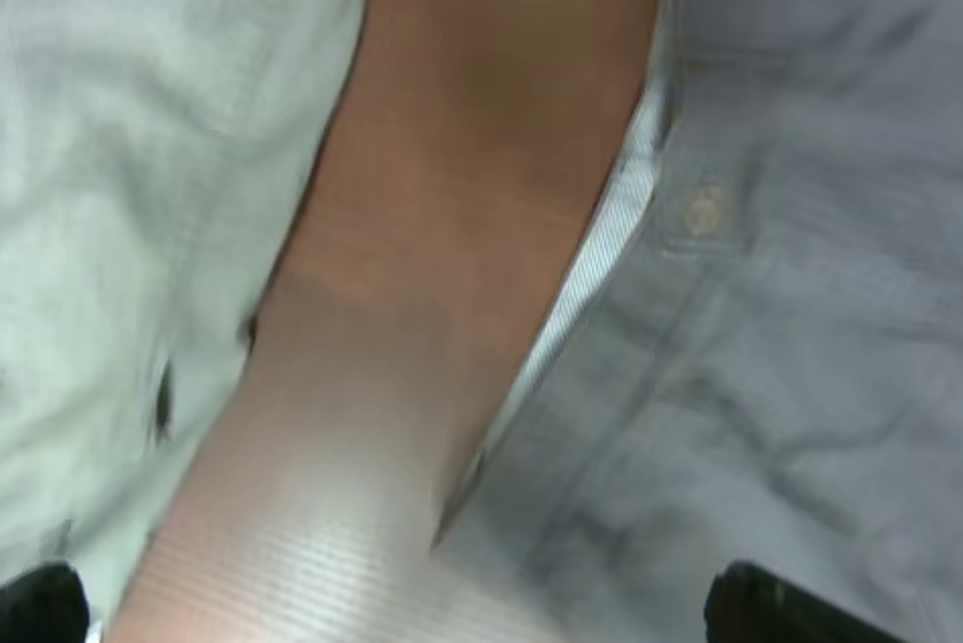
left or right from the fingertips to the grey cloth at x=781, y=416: right
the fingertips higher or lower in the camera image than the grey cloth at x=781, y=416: lower
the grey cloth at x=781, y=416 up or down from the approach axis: down
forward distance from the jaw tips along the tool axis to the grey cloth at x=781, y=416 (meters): 0.200
